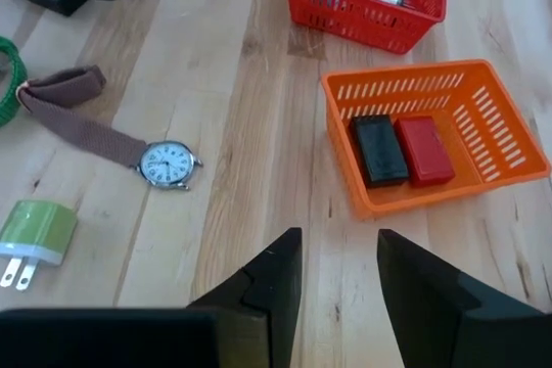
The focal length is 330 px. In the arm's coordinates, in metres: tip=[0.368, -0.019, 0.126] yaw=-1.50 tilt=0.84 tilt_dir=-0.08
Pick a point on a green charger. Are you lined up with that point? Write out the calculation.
Green charger: pixel (33, 240)
Where the gripper would land if lowered vertically: (290, 300)
Gap right in the image ≈ -0.158 m
Gap up in the image ≈ 0.024 m
Image right, in the arm's axes = (cos(yaw), sin(yaw)) = (cos(-1.50), sin(-1.50)) = (0.071, -0.997)
Image up, in the arm's axes = (-sin(yaw), cos(yaw)) = (0.997, 0.071)
Move = gap right · image right + gap up · image up = -0.158 · (0.071, -0.997) + 0.024 · (0.997, 0.071) = (0.013, 0.159) m
Goal = tip + move = (0.368, -0.019) + (0.013, 0.159) = (0.381, 0.140) m
Distance to move = √(0.013² + 0.159²) = 0.160 m
Lined up (within 0.02 m)? 0.160 ≥ 0.02, so no
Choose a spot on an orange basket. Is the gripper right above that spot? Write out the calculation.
Orange basket: pixel (476, 131)
Where the gripper would land if lowered vertically: (290, 300)
Gap right in the image ≈ 0.160 m
Gap up in the image ≈ 0.145 m
Image right, in the arm's axes = (cos(yaw), sin(yaw)) = (cos(-1.50), sin(-1.50)) = (0.071, -0.997)
Image up, in the arm's axes = (-sin(yaw), cos(yaw)) = (0.997, 0.071)
Move = gap right · image right + gap up · image up = 0.160 · (0.071, -0.997) + 0.145 · (0.997, 0.071) = (0.156, -0.149) m
Goal = tip + move = (0.368, -0.019) + (0.156, -0.149) = (0.524, -0.168) m
Distance to move = √(0.156² + (-0.149)²) = 0.216 m
Lined up (within 0.02 m)? 0.216 ≥ 0.02, so no
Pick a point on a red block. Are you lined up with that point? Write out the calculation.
Red block: pixel (423, 149)
Where the gripper would land if lowered vertically: (290, 300)
Gap right in the image ≈ 0.106 m
Gap up in the image ≈ 0.121 m
Image right, in the arm's axes = (cos(yaw), sin(yaw)) = (cos(-1.50), sin(-1.50)) = (0.071, -0.997)
Image up, in the arm's axes = (-sin(yaw), cos(yaw)) = (0.997, 0.071)
Move = gap right · image right + gap up · image up = 0.106 · (0.071, -0.997) + 0.121 · (0.997, 0.071) = (0.128, -0.097) m
Goal = tip + move = (0.368, -0.019) + (0.128, -0.097) = (0.496, -0.116) m
Distance to move = √(0.128² + (-0.097)²) = 0.161 m
Lined up (within 0.02 m)? 0.161 ≥ 0.02, so no
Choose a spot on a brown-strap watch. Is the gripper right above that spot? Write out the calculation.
Brown-strap watch: pixel (136, 144)
Where the gripper would land if lowered vertically: (290, 300)
Gap right in the image ≈ -0.126 m
Gap up in the image ≈ 0.110 m
Image right, in the arm's axes = (cos(yaw), sin(yaw)) = (cos(-1.50), sin(-1.50)) = (0.071, -0.997)
Image up, in the arm's axes = (-sin(yaw), cos(yaw)) = (0.997, 0.071)
Move = gap right · image right + gap up · image up = -0.126 · (0.071, -0.997) + 0.110 · (0.997, 0.071) = (0.101, 0.133) m
Goal = tip + move = (0.368, -0.019) + (0.101, 0.133) = (0.469, 0.114) m
Distance to move = √(0.101² + 0.133²) = 0.167 m
Lined up (within 0.02 m)? 0.167 ≥ 0.02, so no
